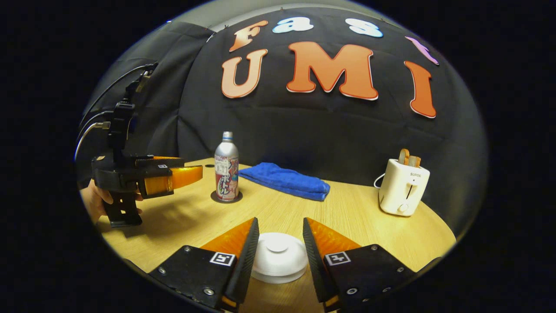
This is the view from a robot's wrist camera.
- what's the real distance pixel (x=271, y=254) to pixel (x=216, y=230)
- It comes to 178 mm.
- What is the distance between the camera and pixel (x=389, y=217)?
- 280 mm, roughly.
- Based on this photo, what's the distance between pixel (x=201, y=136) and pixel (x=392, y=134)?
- Best guess: 991 mm.
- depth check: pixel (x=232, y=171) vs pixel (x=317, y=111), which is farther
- Pixel (x=317, y=111), I'd say.
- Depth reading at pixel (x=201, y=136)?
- Somewhere near 763 mm.
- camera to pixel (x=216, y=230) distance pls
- 229 mm.
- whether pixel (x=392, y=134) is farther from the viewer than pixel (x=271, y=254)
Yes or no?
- Yes
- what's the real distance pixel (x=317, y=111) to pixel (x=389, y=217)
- They're about 497 mm apart.
